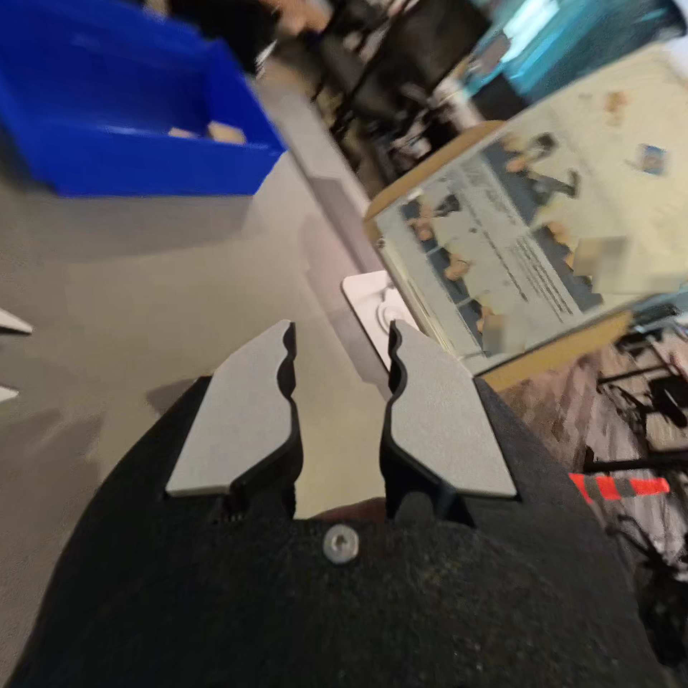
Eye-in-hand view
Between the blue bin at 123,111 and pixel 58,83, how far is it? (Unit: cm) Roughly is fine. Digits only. 7
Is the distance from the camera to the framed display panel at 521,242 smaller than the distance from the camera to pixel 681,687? Yes
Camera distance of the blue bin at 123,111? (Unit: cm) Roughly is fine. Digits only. 42
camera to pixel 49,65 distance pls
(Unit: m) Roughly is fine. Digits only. 0.37
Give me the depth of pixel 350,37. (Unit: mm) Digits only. 2072
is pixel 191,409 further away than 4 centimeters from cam Yes
